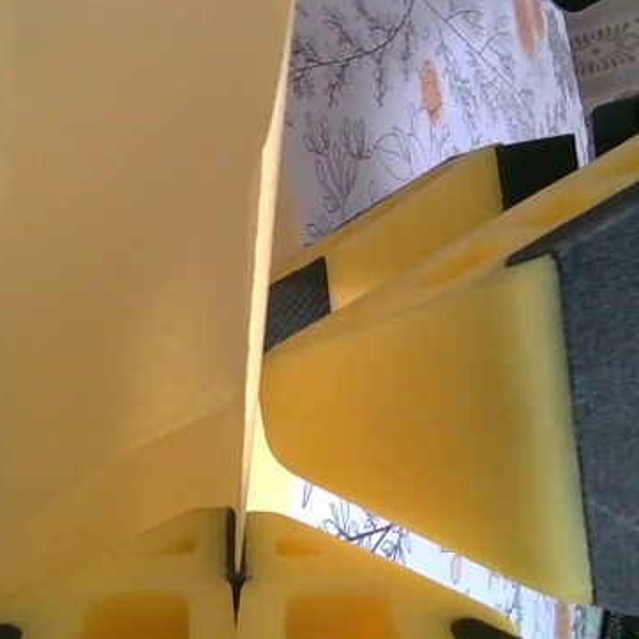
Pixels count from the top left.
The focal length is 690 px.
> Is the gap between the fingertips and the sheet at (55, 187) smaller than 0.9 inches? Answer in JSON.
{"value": false}
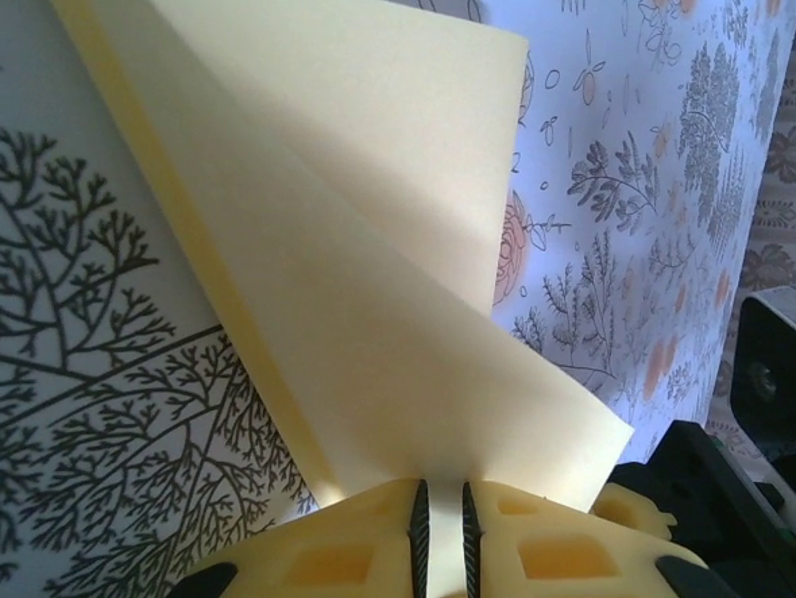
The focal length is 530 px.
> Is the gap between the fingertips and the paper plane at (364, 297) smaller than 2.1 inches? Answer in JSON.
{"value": true}
